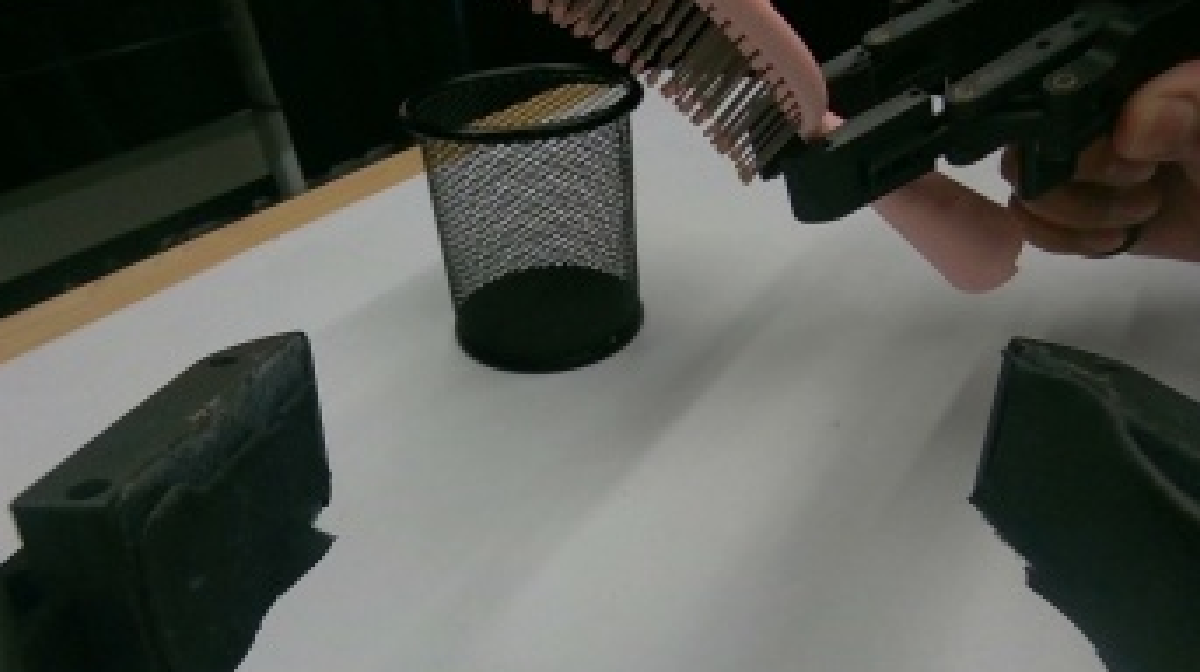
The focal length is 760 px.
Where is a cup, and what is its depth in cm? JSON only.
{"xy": [537, 208], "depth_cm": 27.2}
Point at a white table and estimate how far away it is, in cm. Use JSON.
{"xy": [648, 575], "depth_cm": 22.3}
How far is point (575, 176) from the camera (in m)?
0.269
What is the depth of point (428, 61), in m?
2.487
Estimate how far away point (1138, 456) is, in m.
0.073
